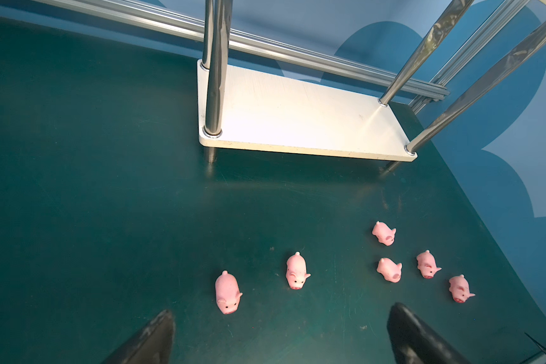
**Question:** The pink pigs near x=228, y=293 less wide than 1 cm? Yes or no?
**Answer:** no

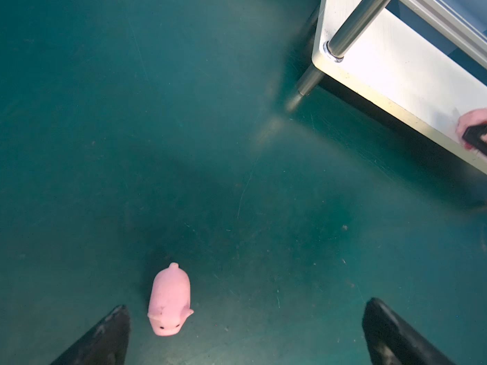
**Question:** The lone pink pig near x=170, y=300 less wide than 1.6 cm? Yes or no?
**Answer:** no

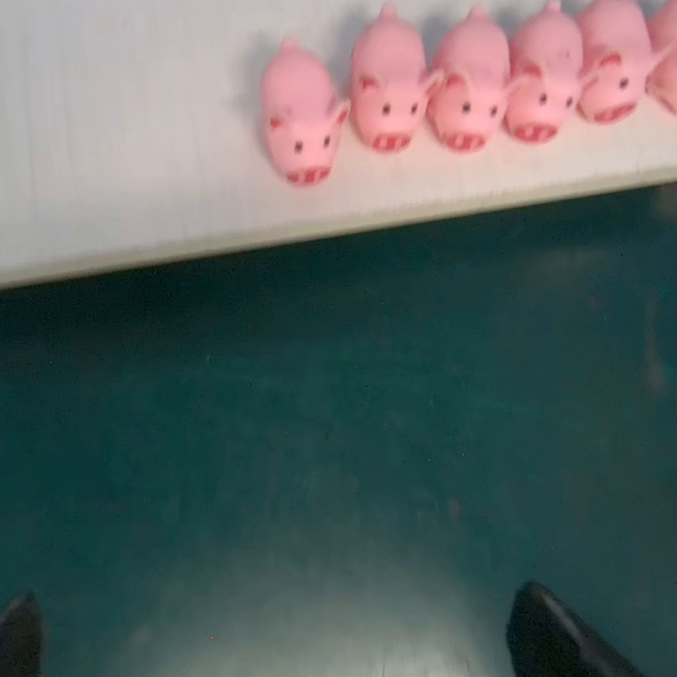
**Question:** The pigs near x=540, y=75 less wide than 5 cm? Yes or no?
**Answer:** yes

